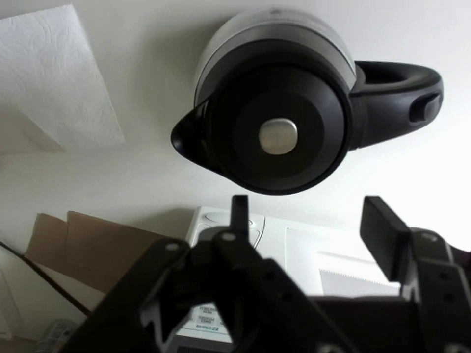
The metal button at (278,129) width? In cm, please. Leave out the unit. 2.6
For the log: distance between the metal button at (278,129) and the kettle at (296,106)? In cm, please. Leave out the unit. 2.0
